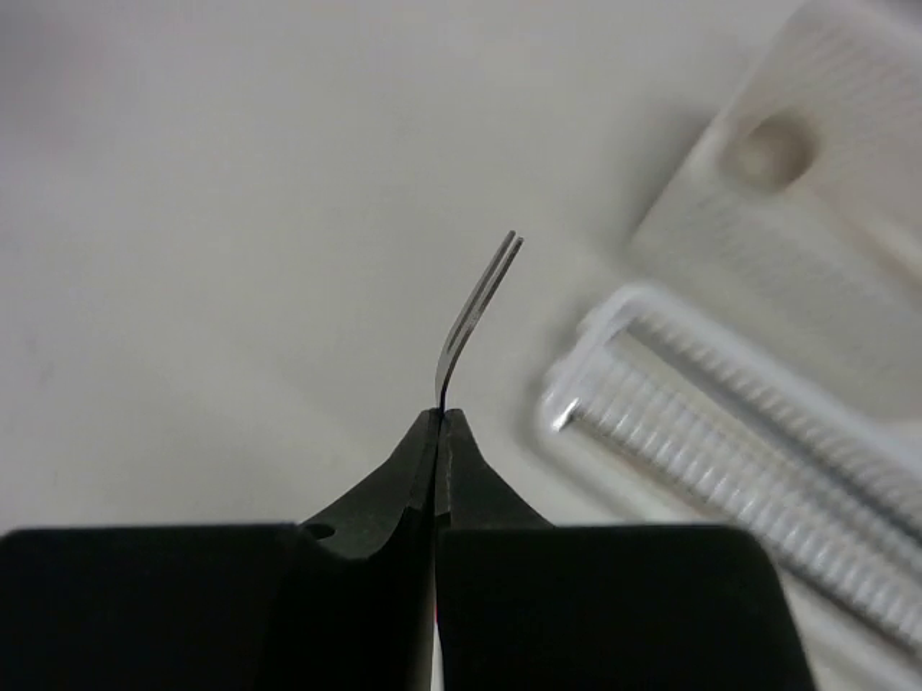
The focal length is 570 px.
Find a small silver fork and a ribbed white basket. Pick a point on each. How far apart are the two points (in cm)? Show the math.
Small silver fork: at (468, 323), depth ≈ 35.7 cm
Ribbed white basket: at (721, 432), depth ≈ 34.2 cm
Difference in the image plane ≈ 16.6 cm
Depth difference = 35.7 − 34.2 = 1.5 cm
Distance = √(difference in the image plane² + depth difference²) = √(16.6² + 1.5²) = 16.7 cm
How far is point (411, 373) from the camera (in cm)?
35.2
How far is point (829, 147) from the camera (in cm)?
33.2
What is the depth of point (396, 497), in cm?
8.8
